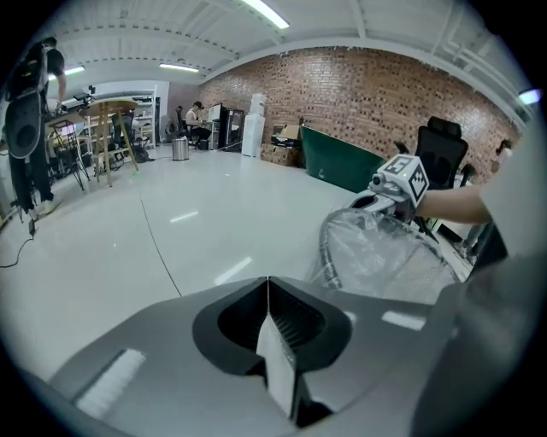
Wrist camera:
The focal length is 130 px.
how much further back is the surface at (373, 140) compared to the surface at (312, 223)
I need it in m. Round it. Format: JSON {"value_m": 0.8}
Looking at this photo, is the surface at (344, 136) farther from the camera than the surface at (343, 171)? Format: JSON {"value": true}
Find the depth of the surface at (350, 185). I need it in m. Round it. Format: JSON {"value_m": 1.5}
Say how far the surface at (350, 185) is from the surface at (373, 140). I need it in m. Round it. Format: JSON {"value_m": 1.0}
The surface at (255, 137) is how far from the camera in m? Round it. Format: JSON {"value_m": 2.4}
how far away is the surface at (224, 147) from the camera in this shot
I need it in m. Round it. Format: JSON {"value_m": 2.9}
